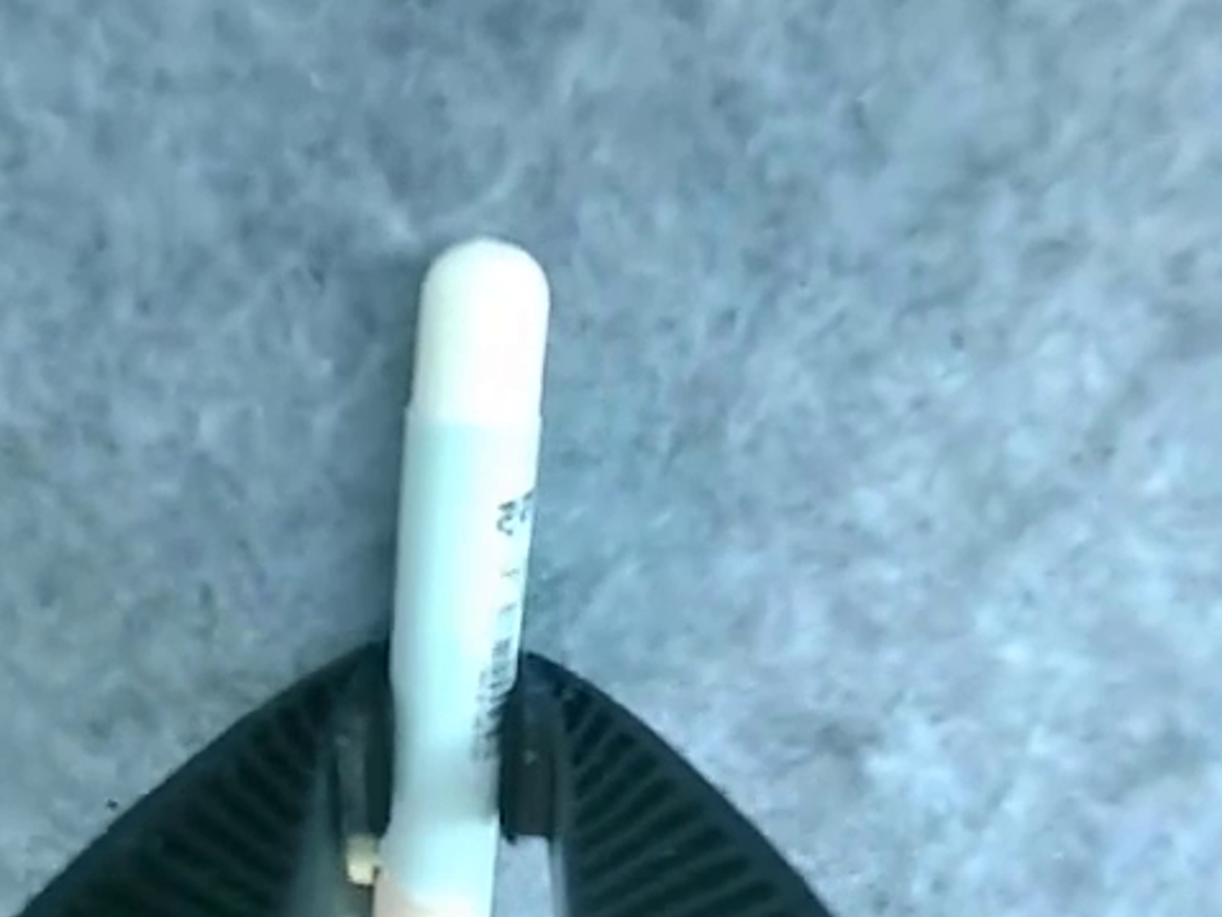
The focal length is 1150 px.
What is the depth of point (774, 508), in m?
0.112
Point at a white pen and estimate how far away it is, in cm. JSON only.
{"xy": [485, 298], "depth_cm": 10.0}
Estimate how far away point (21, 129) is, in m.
0.099
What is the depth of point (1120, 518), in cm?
11.2
